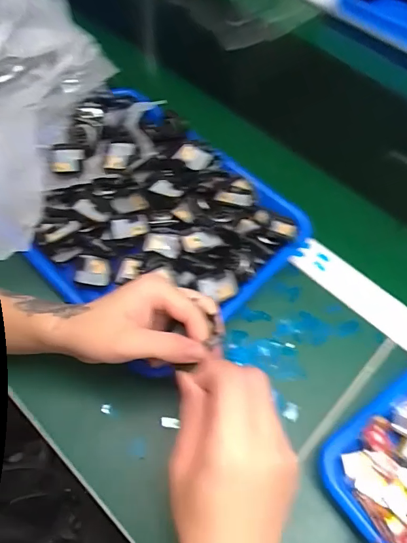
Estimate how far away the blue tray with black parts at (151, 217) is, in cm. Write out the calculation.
Endpoints: (78, 108), (284, 266)
True size ≈ 29.3 cm
Size in pixels = √((284 − 78)² + (266 − 108)²) = 260 px
Focal length ≈ 420 px
Distance from the camera = focal length × true size ÷ size in pixels = 420 × 29.3 ÷ 260 = 47.3 cm
